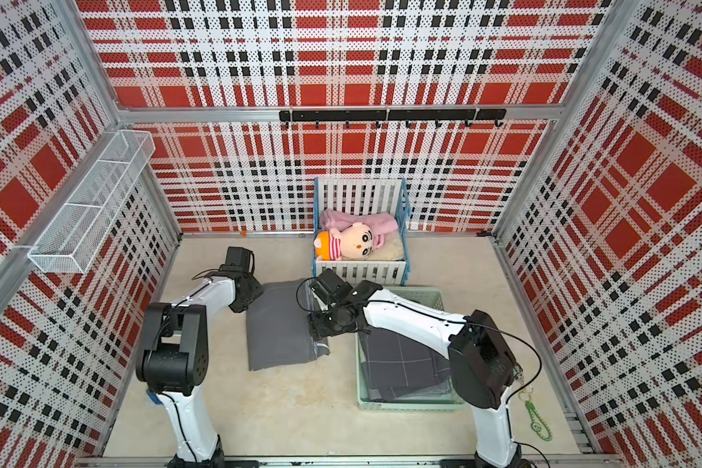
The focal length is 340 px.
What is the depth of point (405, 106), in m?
0.925
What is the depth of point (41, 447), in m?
0.680
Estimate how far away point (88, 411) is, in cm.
81.4
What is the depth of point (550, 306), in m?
1.014
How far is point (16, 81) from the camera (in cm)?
63.3
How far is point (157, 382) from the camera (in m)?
0.523
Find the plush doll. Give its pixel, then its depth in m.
(356, 241), 1.013 m
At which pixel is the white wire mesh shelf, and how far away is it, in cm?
(70, 242), 69.9 cm
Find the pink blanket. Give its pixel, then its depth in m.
(329, 219), 1.083 m
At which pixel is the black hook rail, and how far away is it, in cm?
(469, 115), 91.0 cm
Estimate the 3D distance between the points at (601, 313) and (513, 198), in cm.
47.0
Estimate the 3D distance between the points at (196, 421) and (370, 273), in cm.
64.1
